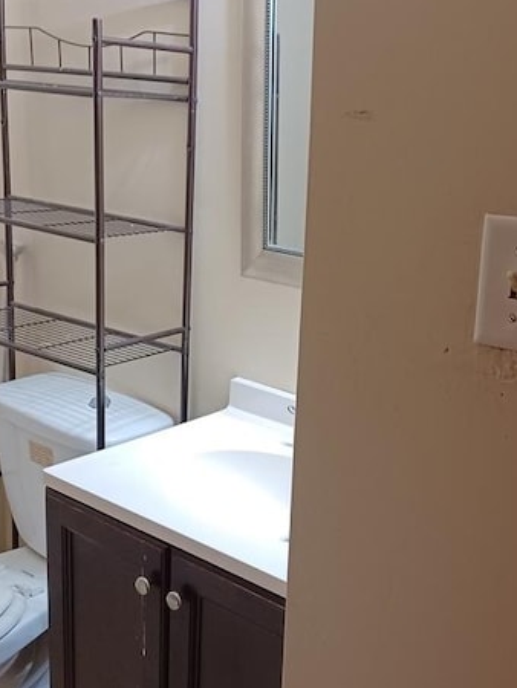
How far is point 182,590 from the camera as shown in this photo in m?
1.41

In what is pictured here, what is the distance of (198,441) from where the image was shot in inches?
69.6

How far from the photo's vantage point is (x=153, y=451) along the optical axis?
1.71 meters

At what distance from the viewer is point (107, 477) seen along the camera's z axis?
5.19ft

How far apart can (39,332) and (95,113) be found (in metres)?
0.68

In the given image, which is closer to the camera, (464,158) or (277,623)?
(464,158)

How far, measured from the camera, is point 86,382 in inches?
85.9

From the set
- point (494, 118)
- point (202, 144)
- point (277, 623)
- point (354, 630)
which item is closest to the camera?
point (494, 118)

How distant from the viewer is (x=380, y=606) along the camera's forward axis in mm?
939

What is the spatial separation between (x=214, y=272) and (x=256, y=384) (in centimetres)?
25

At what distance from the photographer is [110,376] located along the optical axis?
219 cm

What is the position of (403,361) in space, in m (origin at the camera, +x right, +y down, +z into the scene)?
(0.13, 0.02, 0.88)

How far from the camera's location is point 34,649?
2.06 metres

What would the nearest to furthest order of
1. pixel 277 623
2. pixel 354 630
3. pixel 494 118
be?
pixel 494 118 < pixel 354 630 < pixel 277 623

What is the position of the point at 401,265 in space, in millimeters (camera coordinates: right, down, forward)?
(130, -71, 863)

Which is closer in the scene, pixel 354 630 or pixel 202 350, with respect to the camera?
pixel 354 630

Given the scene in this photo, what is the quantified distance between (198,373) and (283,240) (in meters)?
0.38

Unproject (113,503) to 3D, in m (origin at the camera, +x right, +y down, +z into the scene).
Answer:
(-0.23, 0.25, 1.49)

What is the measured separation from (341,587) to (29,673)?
1.43 metres

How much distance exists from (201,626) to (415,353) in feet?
2.34

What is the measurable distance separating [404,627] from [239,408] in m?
1.01

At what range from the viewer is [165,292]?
2.05 meters

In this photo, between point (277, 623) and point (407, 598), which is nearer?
point (407, 598)
